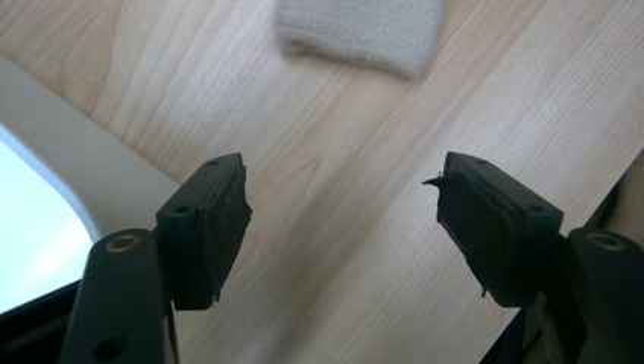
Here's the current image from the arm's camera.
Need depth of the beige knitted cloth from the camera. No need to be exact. In camera coordinates, the beige knitted cloth has a depth of 16 centimeters.
